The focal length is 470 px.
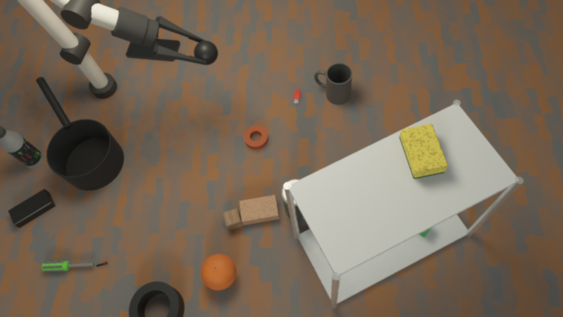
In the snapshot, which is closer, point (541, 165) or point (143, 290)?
point (143, 290)

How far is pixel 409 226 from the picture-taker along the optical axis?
802mm

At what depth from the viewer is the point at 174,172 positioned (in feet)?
4.123

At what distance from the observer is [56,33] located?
115.0 centimetres

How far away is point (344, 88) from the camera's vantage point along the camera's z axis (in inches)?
48.73

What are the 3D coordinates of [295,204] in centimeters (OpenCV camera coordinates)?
(3.2, 10.5, 106.0)

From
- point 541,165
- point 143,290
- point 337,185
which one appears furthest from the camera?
point 541,165

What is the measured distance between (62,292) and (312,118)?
775mm

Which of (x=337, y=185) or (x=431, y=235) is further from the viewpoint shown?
(x=431, y=235)

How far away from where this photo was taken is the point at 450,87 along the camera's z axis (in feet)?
4.256

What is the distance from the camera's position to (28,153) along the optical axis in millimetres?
1248

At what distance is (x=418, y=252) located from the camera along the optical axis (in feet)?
3.598

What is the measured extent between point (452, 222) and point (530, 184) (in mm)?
228

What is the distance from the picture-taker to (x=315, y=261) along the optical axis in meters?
1.108

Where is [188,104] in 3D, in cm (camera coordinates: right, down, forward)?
(-26.8, -15.5, 134.8)

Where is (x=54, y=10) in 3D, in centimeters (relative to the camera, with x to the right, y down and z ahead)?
(-75.9, -49.5, 155.9)

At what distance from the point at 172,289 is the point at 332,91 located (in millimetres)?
644

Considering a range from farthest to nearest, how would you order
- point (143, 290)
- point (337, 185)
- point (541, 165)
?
point (541, 165), point (143, 290), point (337, 185)

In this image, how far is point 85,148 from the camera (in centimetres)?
130.9

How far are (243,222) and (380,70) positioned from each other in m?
0.589

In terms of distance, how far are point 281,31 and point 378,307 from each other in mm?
848

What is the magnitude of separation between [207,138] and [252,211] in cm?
26.5
